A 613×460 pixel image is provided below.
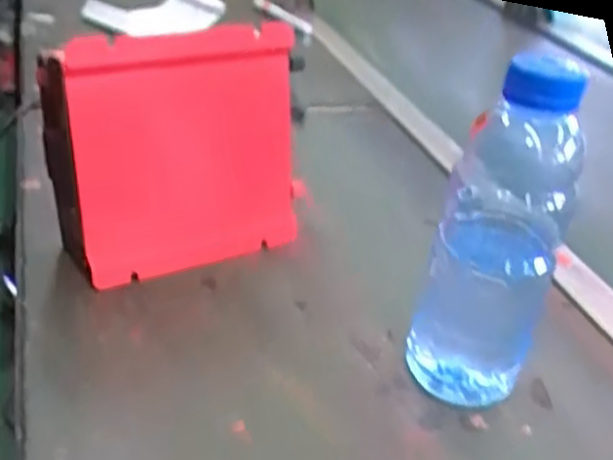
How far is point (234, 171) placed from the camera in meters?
0.755

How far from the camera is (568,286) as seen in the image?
56.9 cm

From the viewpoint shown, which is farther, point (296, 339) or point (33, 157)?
point (33, 157)

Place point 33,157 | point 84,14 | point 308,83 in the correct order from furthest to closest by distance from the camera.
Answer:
1. point 308,83
2. point 84,14
3. point 33,157

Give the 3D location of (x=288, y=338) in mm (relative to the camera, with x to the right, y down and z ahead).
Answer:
(-12, 73, 502)

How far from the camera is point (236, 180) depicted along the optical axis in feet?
2.540

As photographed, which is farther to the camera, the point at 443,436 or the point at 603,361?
the point at 603,361

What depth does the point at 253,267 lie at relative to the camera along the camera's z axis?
56.7cm

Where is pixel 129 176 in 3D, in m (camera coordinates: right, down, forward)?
(-0.165, -0.050, 0.696)

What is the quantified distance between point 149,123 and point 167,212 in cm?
20.1

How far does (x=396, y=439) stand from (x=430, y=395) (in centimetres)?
5.2

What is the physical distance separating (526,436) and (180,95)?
0.343 m

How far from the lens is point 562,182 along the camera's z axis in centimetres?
39.7

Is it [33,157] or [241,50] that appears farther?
[33,157]

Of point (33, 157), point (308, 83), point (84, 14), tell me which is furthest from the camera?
point (308, 83)

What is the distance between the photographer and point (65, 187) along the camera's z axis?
1.827ft

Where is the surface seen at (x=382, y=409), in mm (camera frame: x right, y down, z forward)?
(46, 109, 454)

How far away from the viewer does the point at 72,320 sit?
1.661 feet

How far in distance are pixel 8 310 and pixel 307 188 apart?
3.199ft

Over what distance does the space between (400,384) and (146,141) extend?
1.011 feet

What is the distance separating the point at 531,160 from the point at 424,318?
0.126 meters

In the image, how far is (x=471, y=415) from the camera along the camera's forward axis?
0.461 metres

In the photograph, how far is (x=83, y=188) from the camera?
2.257 feet
